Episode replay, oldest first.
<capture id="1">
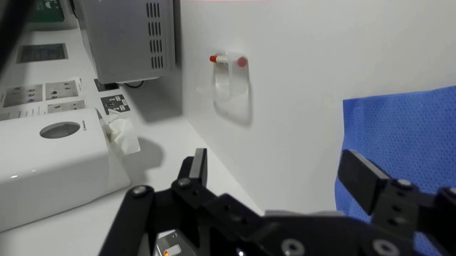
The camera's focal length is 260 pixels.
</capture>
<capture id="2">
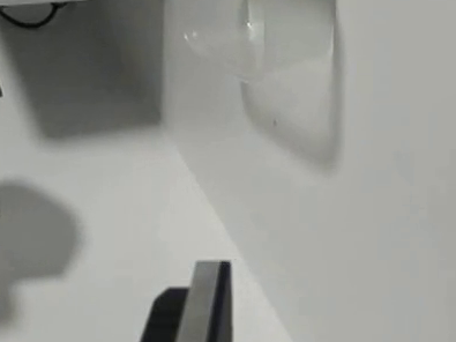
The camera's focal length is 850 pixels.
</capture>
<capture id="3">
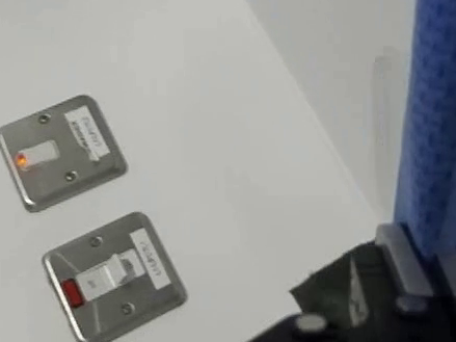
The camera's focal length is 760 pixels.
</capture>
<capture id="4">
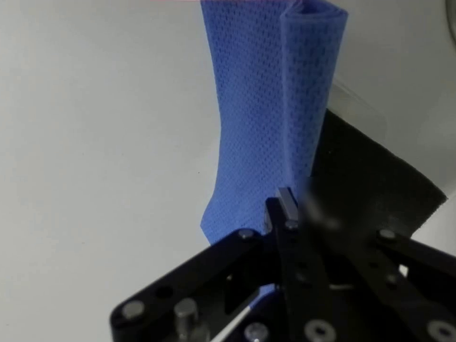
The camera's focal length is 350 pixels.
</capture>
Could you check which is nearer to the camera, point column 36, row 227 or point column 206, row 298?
point column 206, row 298

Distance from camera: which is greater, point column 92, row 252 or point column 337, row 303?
point column 92, row 252

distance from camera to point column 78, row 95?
about 279 mm

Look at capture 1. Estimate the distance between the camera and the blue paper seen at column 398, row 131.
about 282 mm

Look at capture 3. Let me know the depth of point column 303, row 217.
about 581 mm

